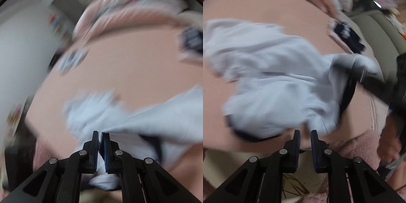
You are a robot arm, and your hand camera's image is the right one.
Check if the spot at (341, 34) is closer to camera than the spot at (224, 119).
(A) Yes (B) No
B
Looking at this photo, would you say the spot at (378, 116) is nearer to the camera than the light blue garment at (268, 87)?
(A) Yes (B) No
B
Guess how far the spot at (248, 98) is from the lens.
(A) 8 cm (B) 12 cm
B
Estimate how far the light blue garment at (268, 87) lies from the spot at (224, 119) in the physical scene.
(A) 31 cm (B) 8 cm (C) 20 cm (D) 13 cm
B
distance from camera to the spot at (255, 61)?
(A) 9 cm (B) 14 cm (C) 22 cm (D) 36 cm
B
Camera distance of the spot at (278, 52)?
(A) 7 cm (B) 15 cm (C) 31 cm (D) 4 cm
B
